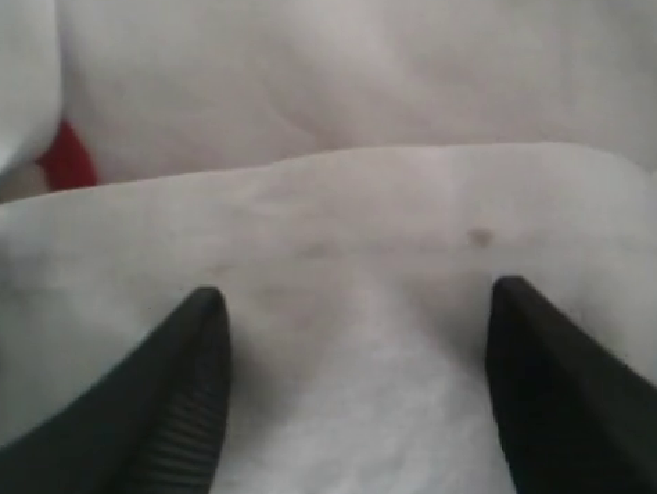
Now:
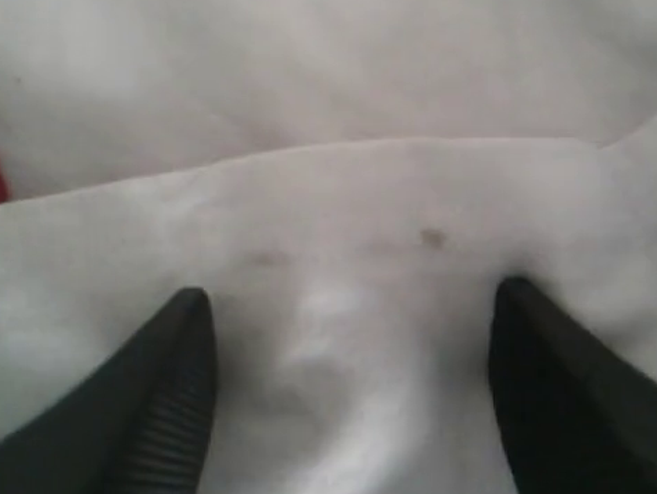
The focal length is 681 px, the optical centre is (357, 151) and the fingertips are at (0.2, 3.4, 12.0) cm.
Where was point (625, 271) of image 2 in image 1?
out of view
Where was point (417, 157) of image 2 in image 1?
[467, 163]
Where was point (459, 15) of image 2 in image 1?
[523, 45]
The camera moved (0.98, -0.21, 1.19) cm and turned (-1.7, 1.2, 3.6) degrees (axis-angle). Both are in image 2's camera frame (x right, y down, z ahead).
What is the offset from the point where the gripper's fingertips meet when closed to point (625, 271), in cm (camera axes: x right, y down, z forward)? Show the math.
In image 1: out of view, so can't triangulate
Estimated depth: about 12.4 cm
Right of the camera = (x - centre x) * depth / focal length = (625 - 357) * 12.4 / 681 = 4.9 cm
Down from the camera = (y - centre y) * depth / focal length = (271 - 151) * 12.4 / 681 = 2.2 cm
Offset = (right, down, depth) - fingertips = (4.9, 2.2, 12.4) - (0.2, 3.4, 12.0) = (4.7, -1.2, 0.4) cm
Between the fingers? maybe
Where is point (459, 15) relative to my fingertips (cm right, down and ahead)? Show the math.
In image 1: (523, 45)
Lens distortion: small
With the camera's turn undone = (523, 45) rotated by (1.7, -1.2, -3.6) degrees = (501, 15)
Shift in x = 501 - 459 = 42 px
Pixels from centre = 501 - 357 = 144 px
Depth = (focal length * move right - pixels from centre * move ahead) / shift = (681 * 0.98 - 144 * 1.19) / 42 = (667.38 - 171.36) / 42 = 496.02 / 42 = 11.8 cm
Right of the camera = (x - centre x) * depth / focal length = (459 - 357) * 11.8 / 681 = 1.8 cm
Down from the camera = (y - centre y) * depth / focal length = (15 - 151) * 11.8 / 681 = -2.4 cm
Offset = (right, down, depth) - fingertips = (1.8, -2.4, 11.8) - (0.2, 3.4, 12.0) = (1.6, -5.8, -0.2) cm
Between the fingers? no
